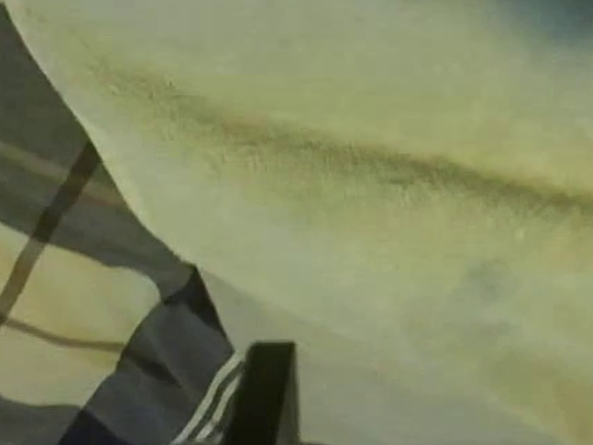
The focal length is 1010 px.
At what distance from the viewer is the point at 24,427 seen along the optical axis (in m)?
0.708

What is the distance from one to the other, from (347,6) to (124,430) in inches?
17.47

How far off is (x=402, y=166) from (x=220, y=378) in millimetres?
305

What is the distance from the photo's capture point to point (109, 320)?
0.607m

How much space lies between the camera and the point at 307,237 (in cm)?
37.6

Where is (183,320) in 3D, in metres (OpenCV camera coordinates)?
(-0.065, 0.057, 0.595)

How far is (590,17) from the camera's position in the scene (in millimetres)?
293

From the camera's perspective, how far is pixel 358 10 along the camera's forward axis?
31.9cm

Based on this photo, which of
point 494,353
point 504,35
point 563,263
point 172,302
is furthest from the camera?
point 172,302

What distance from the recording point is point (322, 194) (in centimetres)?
36.3

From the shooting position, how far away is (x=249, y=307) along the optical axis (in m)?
0.494

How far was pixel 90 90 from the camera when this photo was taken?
38.7 cm

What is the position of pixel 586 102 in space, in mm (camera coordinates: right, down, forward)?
(92, -38, 315)

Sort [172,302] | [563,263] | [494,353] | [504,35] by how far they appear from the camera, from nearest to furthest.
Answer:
[504,35]
[563,263]
[494,353]
[172,302]

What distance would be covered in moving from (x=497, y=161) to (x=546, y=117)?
2.6 centimetres

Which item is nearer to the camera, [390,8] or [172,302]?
[390,8]

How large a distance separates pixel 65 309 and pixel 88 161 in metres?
0.147

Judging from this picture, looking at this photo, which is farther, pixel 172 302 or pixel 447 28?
pixel 172 302

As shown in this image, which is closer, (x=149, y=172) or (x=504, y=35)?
(x=504, y=35)

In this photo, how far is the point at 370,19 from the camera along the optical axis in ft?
1.049

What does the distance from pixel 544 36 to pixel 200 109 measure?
130 millimetres

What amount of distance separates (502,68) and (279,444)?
21.4cm

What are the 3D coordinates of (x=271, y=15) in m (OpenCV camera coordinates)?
(-0.008, -0.067, 0.331)
